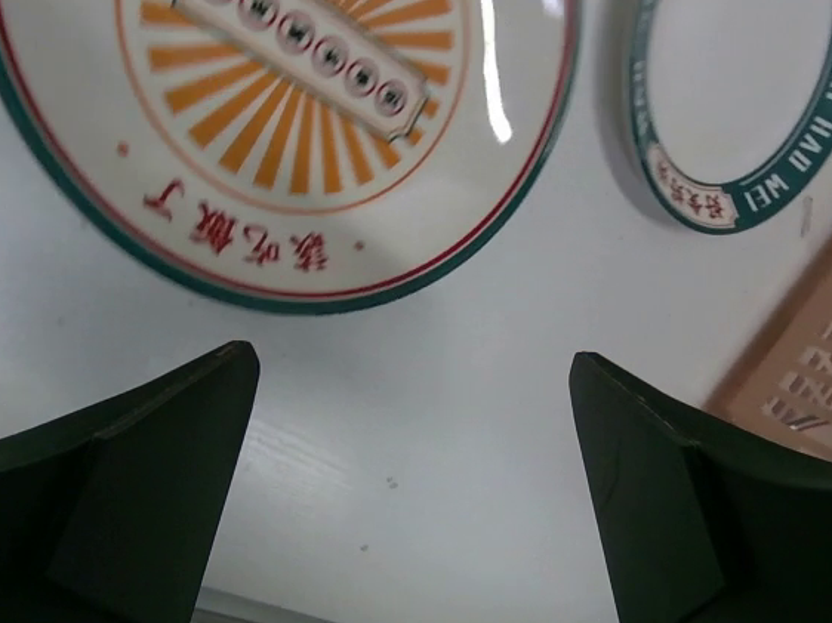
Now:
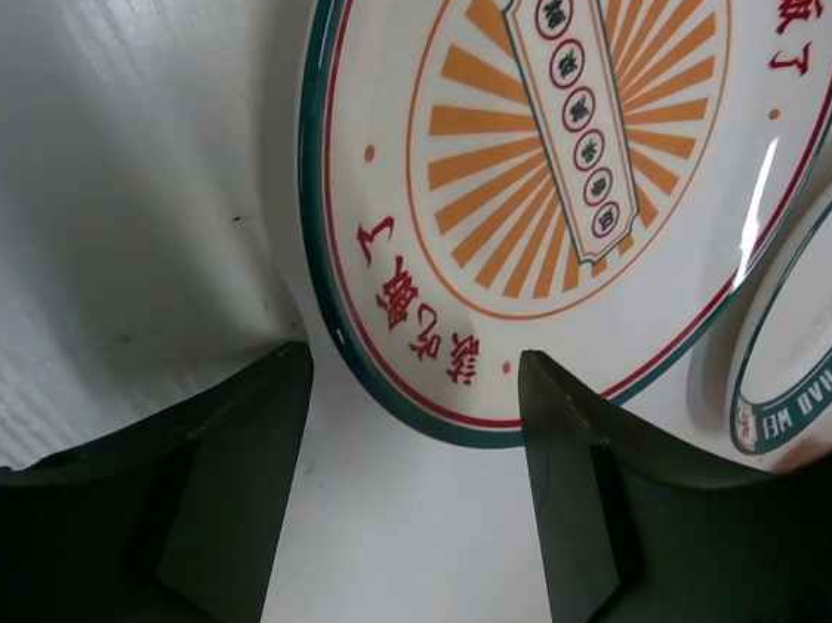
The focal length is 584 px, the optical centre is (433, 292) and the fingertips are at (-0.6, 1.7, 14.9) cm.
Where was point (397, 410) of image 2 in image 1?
[265, 308]
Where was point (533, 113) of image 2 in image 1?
[252, 57]
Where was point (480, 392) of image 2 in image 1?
[339, 271]
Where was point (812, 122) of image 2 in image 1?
out of view
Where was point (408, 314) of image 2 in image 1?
[233, 238]
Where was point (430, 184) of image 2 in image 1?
[199, 144]
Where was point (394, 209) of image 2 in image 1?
[176, 173]
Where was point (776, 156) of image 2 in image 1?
out of view
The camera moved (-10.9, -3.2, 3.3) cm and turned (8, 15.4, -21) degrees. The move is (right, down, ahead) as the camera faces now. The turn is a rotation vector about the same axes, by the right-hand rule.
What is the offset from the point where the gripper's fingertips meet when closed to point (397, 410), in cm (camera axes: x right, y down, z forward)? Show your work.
Same point in image 1: (265, 308)
Lens distortion: small
Corrected for the turn = (265, 308) rotated by (-8, -15.4, 21) degrees = (68, 295)
Shift in x = 68 − 397 = -329 px
Pixels from centre = 68 − 433 = -365 px
Depth = (focal length × move right − pixels from centre × move ahead) ÷ shift = (584 × (-10.9) − (-365) × 3.3) ÷ (-329) = (-6365.6 − (-1204.5)) ÷ (-329) = -5161.1 ÷ (-329) = 15.7 cm
Right of the camera = (x − centre x) × depth ÷ focal length = (397 − 433) × 15.7 ÷ 584 = -1.0 cm
Down from the camera = (y − centre y) × depth ÷ focal length = (410 − 292) × 15.7 ÷ 584 = 3.2 cm
From the fingertips = (right, down, depth) − fingertips = (-1.0, 3.2, 15.7) − (-0.6, 1.7, 14.9) = (-0.4, 1.5, 0.8) cm
Would the fingertips close on that exact spot? maybe
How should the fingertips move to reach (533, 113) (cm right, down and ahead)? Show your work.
Same point in image 1: (252, 57)
Lens distortion: small
Corrected for the turn = (252, 57) rotated by (-8, -15.4, 21) degrees = (172, 47)
Shift in x = 172 − 533 = -361 px
Pixels from centre = 172 − 433 = -261 px
Depth = (focal length × move right − pixels from centre × move ahead) ÷ shift = (584 × (-10.9) − (-261) × 3.3) ÷ (-361) = (-6365.6 − (-861.3)) ÷ (-361) = -5504.3 ÷ (-361) = 15.2 cm
Right of the camera = (x − centre x) × depth ÷ focal length = (533 − 433) × 15.2 ÷ 584 = 2.6 cm
Down from the camera = (y − centre y) × depth ÷ focal length = (113 − 292) × 15.2 ÷ 584 = -4.7 cm
From the fingertips = (right, down, depth) − fingertips = (2.6, -4.7, 15.2) − (-0.6, 1.7, 14.9) = (3.2, -6.4, 0.3) cm
Would the fingertips close on that exact spot? no
